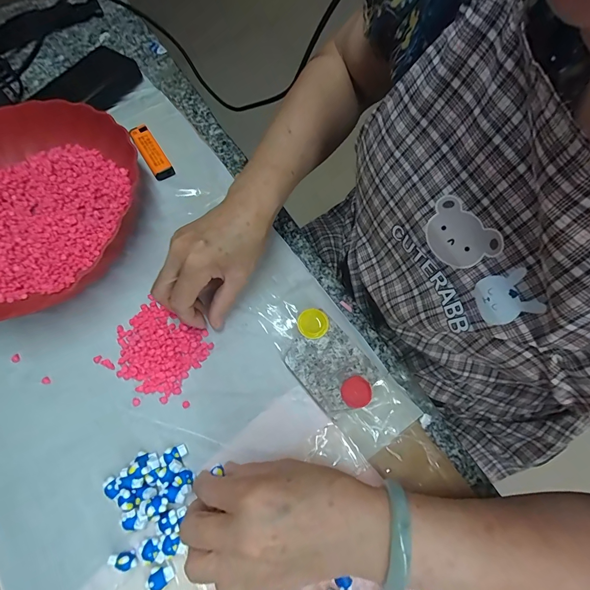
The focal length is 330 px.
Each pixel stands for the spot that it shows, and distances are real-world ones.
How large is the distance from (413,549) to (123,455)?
0.241 m

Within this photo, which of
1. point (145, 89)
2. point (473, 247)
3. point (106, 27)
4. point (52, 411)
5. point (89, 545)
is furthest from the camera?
point (106, 27)

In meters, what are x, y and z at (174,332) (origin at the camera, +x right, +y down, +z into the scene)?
(-0.117, 0.036, 0.326)

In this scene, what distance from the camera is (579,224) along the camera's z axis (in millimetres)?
162

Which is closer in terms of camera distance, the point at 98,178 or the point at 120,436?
the point at 120,436

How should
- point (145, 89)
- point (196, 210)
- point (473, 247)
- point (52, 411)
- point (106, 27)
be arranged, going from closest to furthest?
point (473, 247) → point (52, 411) → point (196, 210) → point (145, 89) → point (106, 27)

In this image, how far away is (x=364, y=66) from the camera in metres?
0.327

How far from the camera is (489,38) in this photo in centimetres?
18.7

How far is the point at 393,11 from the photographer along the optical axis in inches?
9.60

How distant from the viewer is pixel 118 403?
1.017ft

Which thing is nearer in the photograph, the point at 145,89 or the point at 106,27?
the point at 145,89

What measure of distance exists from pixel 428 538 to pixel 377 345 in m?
0.162

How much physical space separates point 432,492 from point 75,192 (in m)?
0.473

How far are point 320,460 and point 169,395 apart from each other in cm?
14.9

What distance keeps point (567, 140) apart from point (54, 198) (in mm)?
449

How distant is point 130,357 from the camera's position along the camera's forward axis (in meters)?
0.320

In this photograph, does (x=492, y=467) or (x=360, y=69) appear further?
(x=492, y=467)

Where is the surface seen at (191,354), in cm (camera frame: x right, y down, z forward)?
(-10.0, 5.7, 32.2)

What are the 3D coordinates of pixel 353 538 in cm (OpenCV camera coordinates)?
(3.7, 15.5, 21.2)

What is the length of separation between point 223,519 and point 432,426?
0.644 ft

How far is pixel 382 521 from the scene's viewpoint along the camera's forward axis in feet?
0.709

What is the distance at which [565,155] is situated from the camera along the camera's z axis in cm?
15.5

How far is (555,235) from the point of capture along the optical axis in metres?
0.172
